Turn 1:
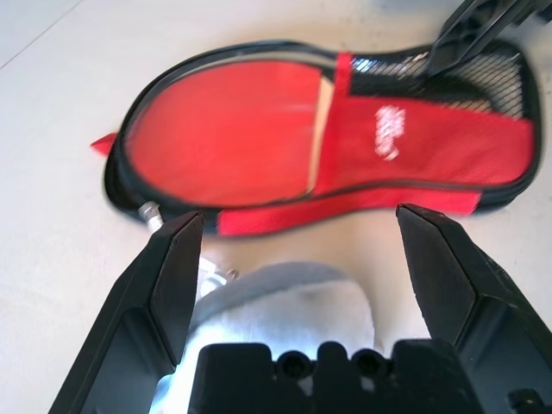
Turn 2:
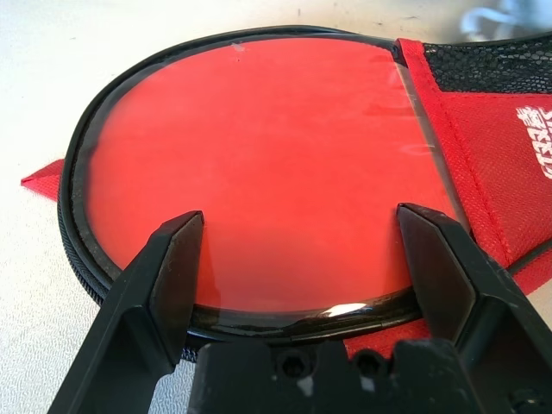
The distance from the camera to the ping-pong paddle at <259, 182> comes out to 5.5 in.
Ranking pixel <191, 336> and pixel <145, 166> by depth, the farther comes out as pixel <145, 166>.
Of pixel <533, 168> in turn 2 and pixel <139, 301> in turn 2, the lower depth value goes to pixel <139, 301> in turn 2.
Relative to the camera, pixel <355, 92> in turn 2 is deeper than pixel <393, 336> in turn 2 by 2.6 in.
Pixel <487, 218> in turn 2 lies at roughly 4.7 in from the camera.
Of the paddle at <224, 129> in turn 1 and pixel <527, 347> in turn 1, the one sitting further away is the paddle at <224, 129> in turn 1.
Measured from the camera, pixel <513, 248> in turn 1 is 7.5 in away.
